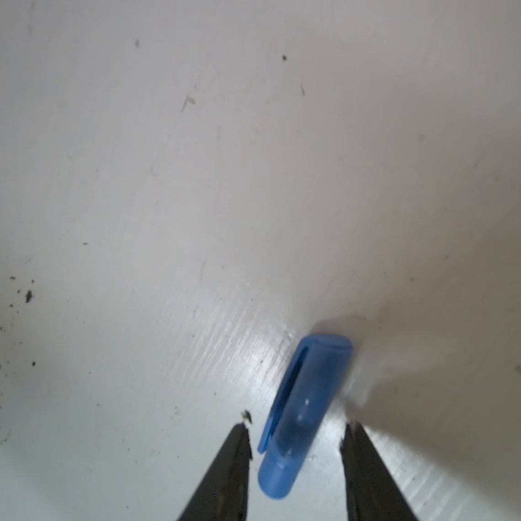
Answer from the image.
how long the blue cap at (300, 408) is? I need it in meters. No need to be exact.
0.06 m
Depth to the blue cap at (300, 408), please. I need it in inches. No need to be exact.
4 in
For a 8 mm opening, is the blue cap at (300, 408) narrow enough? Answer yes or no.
No
